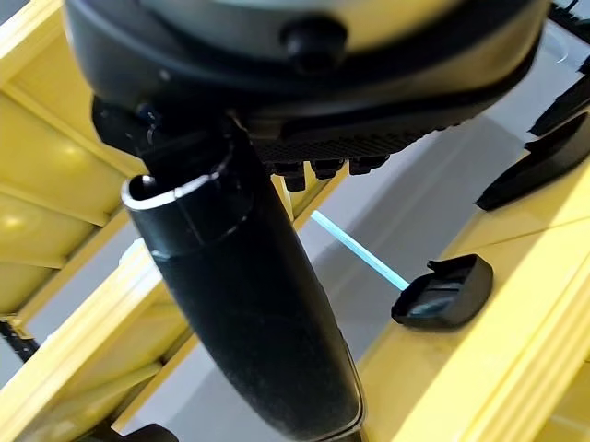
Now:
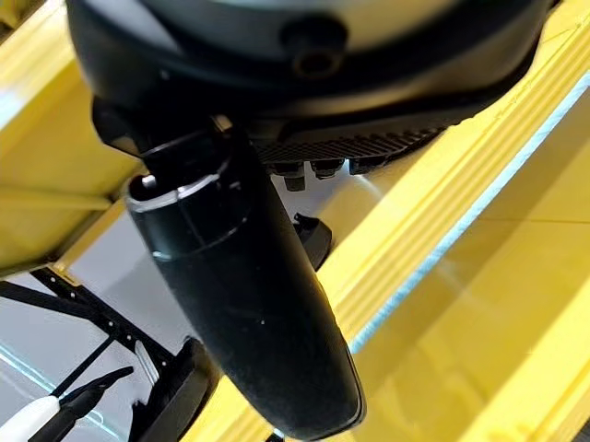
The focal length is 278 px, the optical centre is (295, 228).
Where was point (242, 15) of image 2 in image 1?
on the gripper
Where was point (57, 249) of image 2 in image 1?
[112, 412]
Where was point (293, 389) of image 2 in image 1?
on the gripper
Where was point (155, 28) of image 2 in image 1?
on the gripper
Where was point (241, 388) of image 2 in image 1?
on the gripper
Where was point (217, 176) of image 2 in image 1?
on the gripper
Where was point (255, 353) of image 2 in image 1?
on the gripper
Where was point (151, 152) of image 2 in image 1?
on the gripper
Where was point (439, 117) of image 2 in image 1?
on the gripper
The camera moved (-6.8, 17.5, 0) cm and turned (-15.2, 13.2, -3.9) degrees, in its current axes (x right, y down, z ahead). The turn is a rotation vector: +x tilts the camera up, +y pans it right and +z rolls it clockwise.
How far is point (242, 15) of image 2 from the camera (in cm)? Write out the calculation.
Match in image 1: it moves with the camera, so can't triangulate
Depth ~ 4.0 cm
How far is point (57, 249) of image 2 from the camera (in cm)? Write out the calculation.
Match in image 1: (112, 412)
Lens distortion: small
With the camera's turn undone = (112, 412) rotated by (15.2, -13.2, 3.9) degrees = (26, 329)
Disparity in y = 329 - 249 = 80 px
Pixels from centre = 329 - 228 = 101 px
Depth = (focal length * move down - pixels from centre * move ahead) / disparity = (278 * 17.5 - 101 * 0) / 80 = (4865 - 0) / 80 = 4865 / 80 = 60.8 cm
